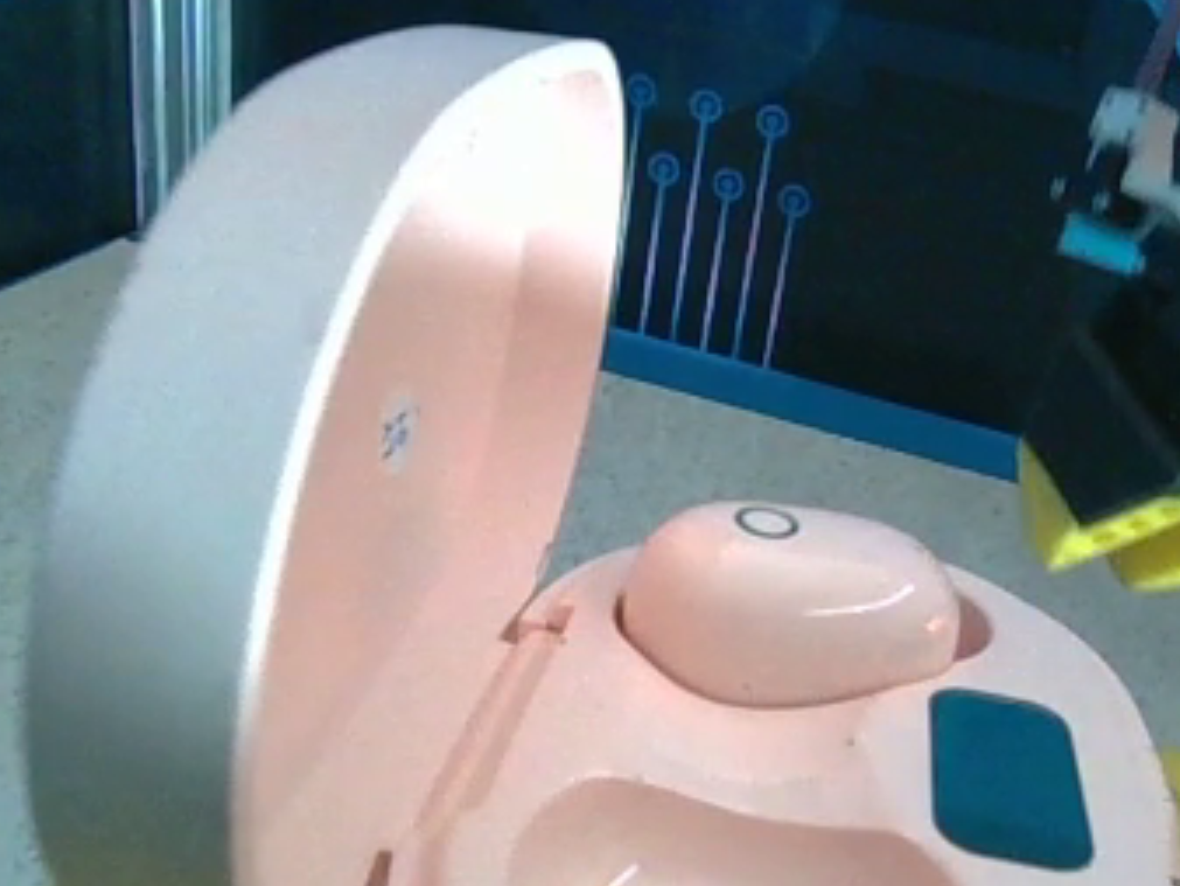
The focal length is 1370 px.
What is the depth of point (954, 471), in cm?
66.2
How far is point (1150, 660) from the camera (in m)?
0.542
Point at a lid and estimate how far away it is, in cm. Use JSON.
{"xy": [197, 583], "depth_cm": 5.5}
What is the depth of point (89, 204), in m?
0.755
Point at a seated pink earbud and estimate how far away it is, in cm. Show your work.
Location: (765, 604)
Opposite edges: (621, 605), (957, 605)
Size in the image = 957 - 621 = 336 px
Actual size: about 2.3 cm
Depth = focal length * actual size / size in the image = 1370 * 2.3 / 336 = 9.4 cm
